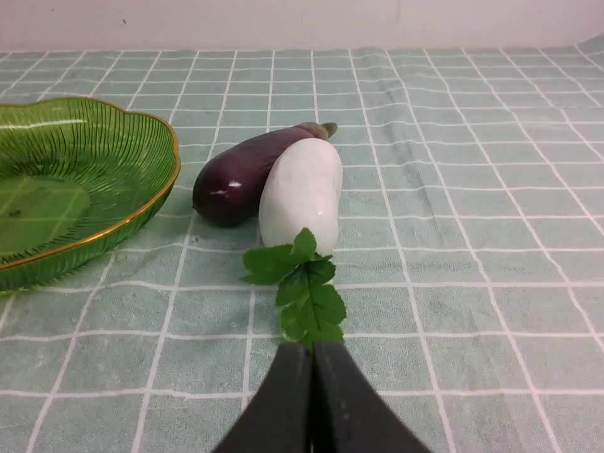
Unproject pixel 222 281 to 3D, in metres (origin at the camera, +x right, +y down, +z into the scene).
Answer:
(-0.050, 0.035, 0.357)

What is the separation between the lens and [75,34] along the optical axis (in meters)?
0.733

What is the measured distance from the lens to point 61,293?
1.138 feet

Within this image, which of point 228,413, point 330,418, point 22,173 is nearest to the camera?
point 330,418

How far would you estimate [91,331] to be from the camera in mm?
321

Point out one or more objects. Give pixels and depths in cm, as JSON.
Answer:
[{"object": "sprig", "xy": [306, 282], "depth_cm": 31.7}]

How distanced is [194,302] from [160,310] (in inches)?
0.81

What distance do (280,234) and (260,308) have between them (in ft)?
0.150

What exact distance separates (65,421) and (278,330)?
117 mm

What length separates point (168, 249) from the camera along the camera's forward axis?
15.06 inches

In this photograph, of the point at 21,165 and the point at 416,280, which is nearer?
the point at 416,280

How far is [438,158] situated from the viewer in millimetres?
490

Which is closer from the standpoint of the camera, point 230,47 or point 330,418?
point 330,418

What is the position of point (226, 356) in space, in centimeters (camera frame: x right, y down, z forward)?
(-4.1, 7.0, 30.6)

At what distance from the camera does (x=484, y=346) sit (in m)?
0.313

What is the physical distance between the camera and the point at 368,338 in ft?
1.043

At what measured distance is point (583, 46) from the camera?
72.1cm

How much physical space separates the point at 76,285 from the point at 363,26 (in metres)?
0.516
